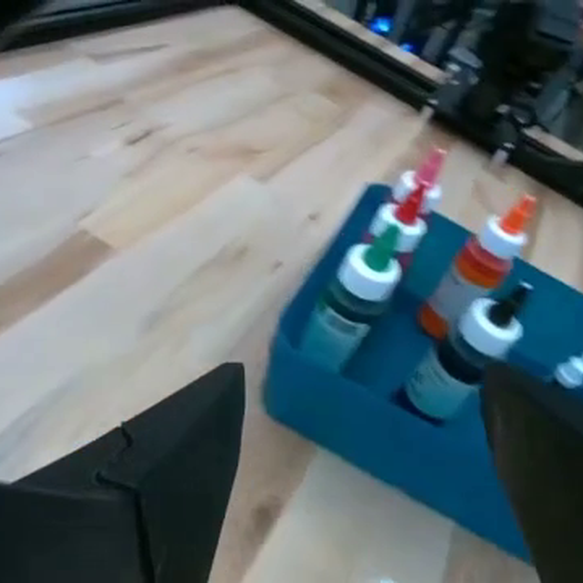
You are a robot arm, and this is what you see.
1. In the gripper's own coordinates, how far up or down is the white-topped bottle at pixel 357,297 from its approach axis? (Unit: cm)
down: 3.7 cm
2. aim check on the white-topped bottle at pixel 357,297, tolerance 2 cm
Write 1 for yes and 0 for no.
0
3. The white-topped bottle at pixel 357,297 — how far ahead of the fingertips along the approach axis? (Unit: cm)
15.6 cm
